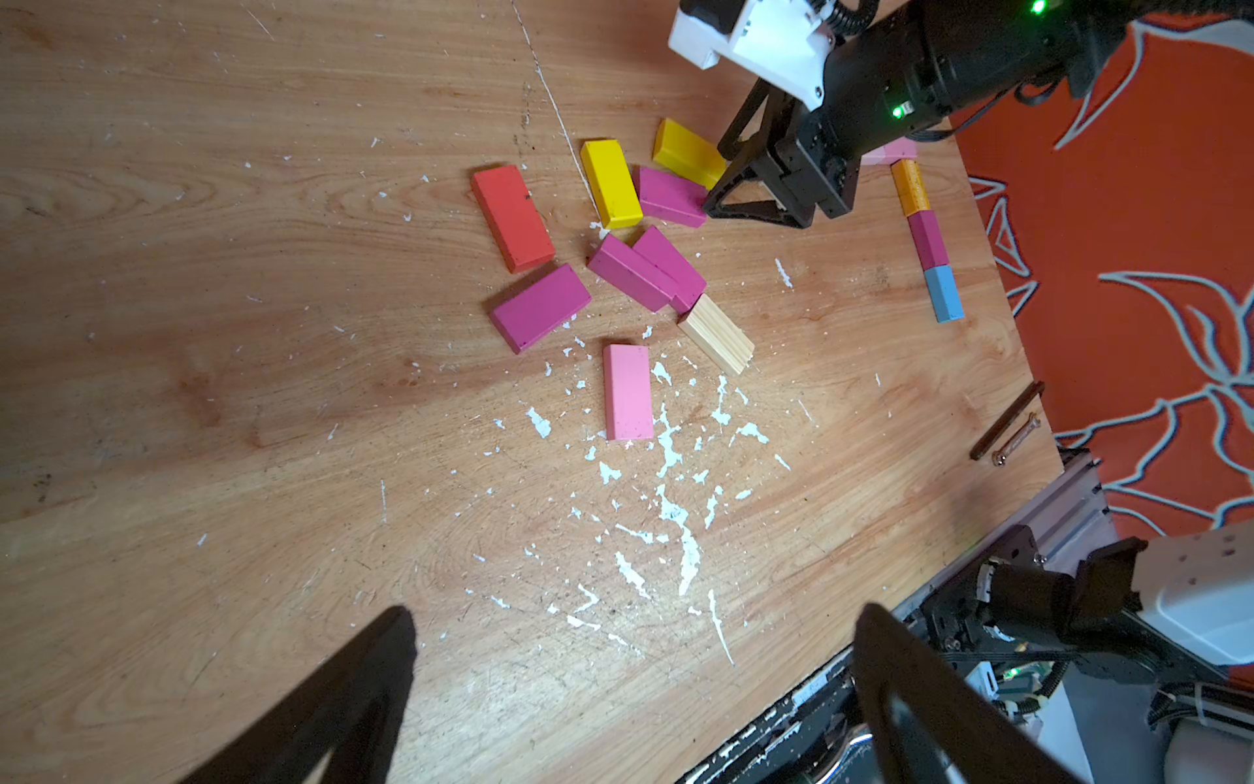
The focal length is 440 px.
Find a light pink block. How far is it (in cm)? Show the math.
Pixel: (629, 393)
Opposite edges: (626, 345), (630, 439)
Size in pixels = √((630 − 626)² + (439 − 345)²) = 94 px
Actual size ≈ 5.9 cm
Distance = focal length × actual size / size in pixels = 440 × 5.9 / 94 = 27.6 cm
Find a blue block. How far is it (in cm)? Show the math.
Pixel: (942, 287)
Opposite edges: (936, 266), (951, 320)
Size in pixels = √((951 − 936)² + (320 − 266)²) = 56 px
Actual size ≈ 5.7 cm
Distance = focal length × actual size / size in pixels = 440 × 5.7 / 56 = 44.8 cm
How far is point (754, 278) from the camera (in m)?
0.38
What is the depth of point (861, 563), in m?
0.37
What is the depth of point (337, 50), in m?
0.26
